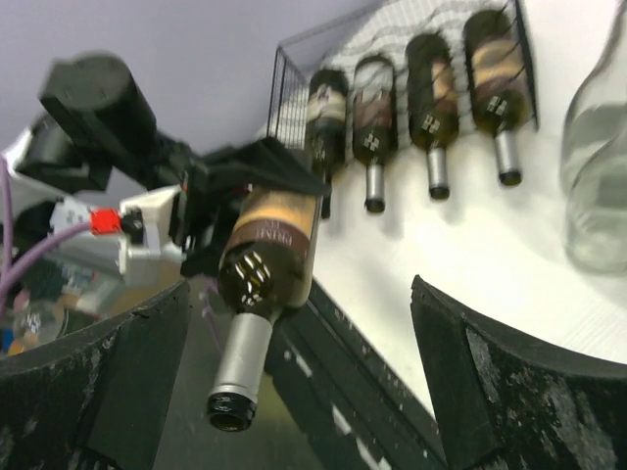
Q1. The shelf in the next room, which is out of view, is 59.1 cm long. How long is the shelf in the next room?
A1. The shelf in the next room is 59.1 cm long.

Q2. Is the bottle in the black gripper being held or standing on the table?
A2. Held by the gripper

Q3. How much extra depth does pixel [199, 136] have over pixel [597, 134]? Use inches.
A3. ~17.7 inches.

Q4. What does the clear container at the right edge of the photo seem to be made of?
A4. Clear glass or plastic

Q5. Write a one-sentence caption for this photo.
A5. A black robotic gripper holds a bottle beside a white table where more bottles stand in a row.

